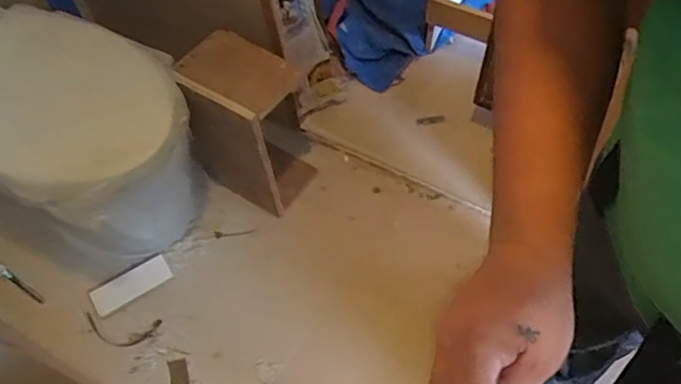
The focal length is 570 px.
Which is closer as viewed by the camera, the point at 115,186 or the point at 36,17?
the point at 115,186

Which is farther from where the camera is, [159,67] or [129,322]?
[129,322]

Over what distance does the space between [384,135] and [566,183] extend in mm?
1197

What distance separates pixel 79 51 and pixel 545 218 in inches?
43.54

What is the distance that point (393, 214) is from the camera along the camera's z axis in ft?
4.71

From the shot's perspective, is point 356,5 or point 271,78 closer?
point 271,78

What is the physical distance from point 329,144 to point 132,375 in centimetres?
74.3

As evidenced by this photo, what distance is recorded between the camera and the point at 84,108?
1.11 meters

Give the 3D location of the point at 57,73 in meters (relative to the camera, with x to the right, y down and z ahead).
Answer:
(-0.563, -0.236, 1.162)

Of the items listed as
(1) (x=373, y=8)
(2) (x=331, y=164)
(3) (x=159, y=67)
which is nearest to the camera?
(3) (x=159, y=67)

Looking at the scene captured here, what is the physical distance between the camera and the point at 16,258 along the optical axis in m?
1.40

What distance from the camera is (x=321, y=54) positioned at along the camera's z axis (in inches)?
56.22

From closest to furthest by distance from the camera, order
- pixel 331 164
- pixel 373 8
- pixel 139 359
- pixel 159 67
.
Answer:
pixel 159 67, pixel 139 359, pixel 331 164, pixel 373 8

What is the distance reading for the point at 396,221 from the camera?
1.42 metres

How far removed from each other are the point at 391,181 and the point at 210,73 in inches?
21.33

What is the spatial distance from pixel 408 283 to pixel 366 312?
12.5cm

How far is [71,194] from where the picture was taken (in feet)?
3.38

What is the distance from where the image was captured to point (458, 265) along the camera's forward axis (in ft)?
4.43

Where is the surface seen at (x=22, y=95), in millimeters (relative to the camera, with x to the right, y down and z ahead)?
(-647, -196, 1191)

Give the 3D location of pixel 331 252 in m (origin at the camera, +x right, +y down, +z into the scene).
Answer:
(-0.022, 0.150, 1.400)

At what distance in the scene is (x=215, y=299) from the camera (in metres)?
1.37

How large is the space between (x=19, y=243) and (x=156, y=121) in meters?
0.64

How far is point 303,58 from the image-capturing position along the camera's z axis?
1.38 meters
